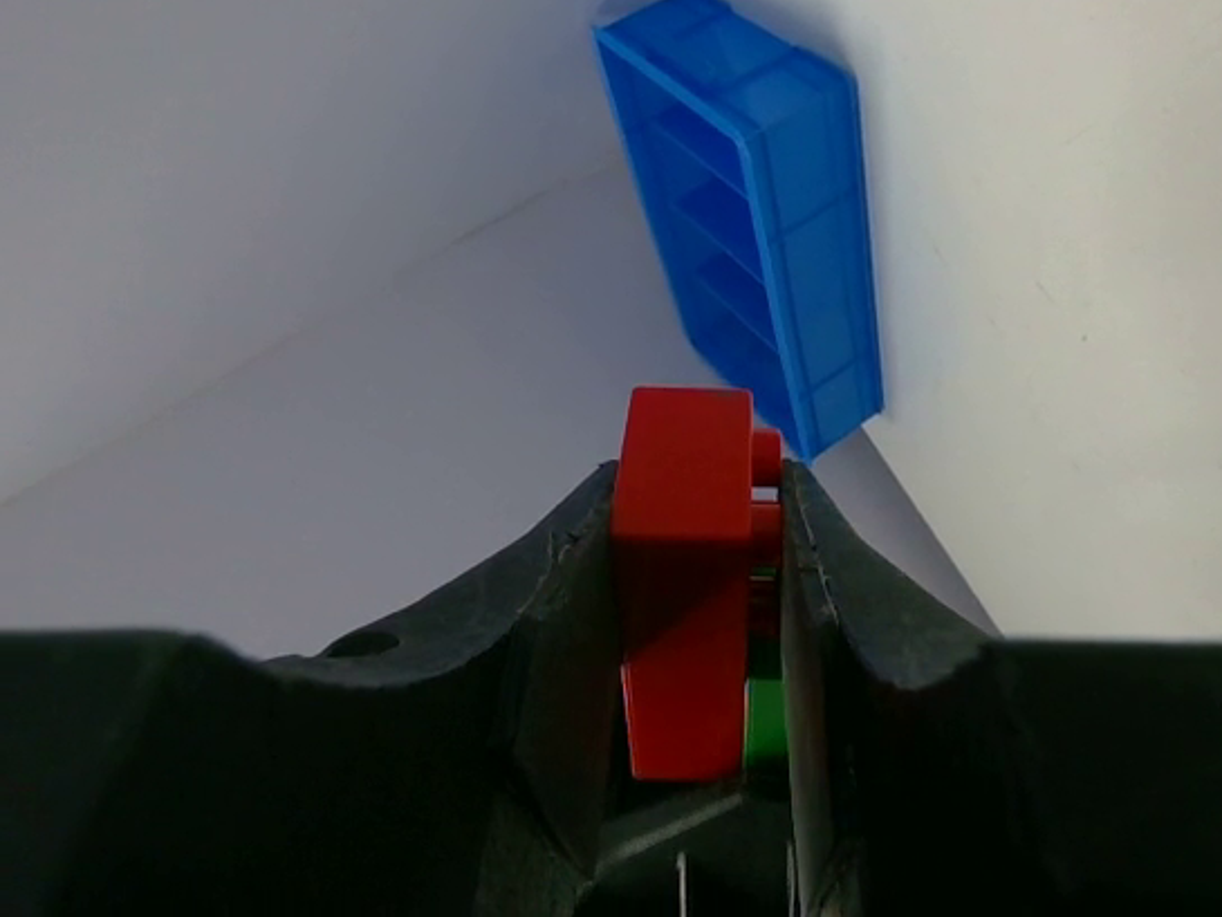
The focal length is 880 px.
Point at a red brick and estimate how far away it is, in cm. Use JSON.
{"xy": [684, 579], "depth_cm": 12.3}
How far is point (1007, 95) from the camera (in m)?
0.415
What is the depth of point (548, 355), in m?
0.839
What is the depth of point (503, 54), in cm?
58.9
